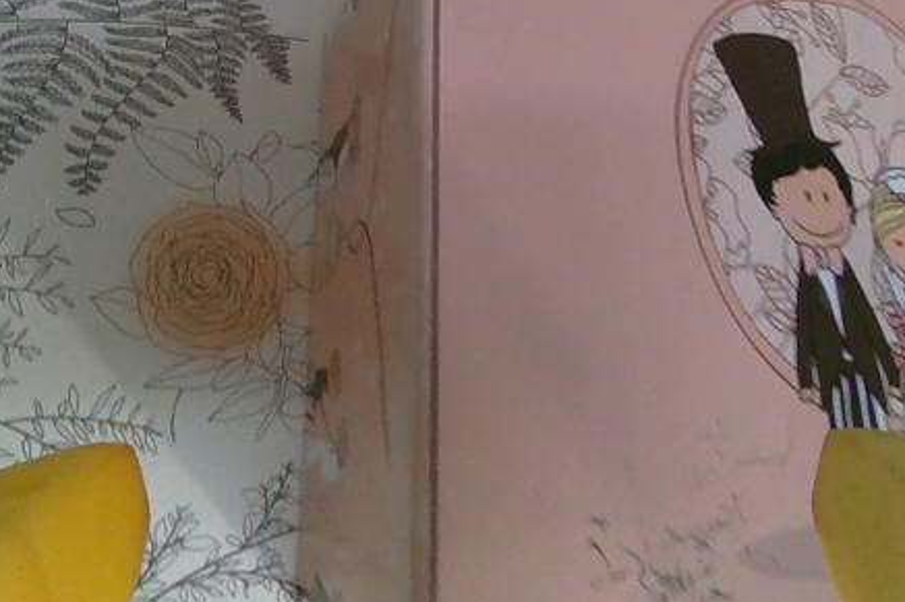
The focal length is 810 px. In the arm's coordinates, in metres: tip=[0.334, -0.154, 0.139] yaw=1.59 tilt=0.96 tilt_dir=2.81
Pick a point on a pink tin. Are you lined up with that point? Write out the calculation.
Pink tin: pixel (603, 203)
Going straight down, the gripper lands at: (258, 515)
Offset right in the picture ≈ 0.045 m
Offset up in the picture ≈ 0.055 m
Picture right, in the arm's axes = (cos(yaw), sin(yaw)) = (cos(1.59), sin(1.59)) = (-0.019, 1.000)
Picture up, in the arm's axes = (-sin(yaw), cos(yaw)) = (-1.000, -0.019)
Move = offset right × picture right + offset up × picture up = 0.045 × (-0.019, 1.000) + 0.055 × (-1.000, -0.019) = (-0.056, 0.044) m
Target = tip + move = (0.334, -0.154) + (-0.056, 0.044) = (0.278, -0.110) m
Length of the move = √((-0.056)² + 0.044²) = 0.071 m
Lined up (within 0.02 m)? 0.071 ≥ 0.02, so no
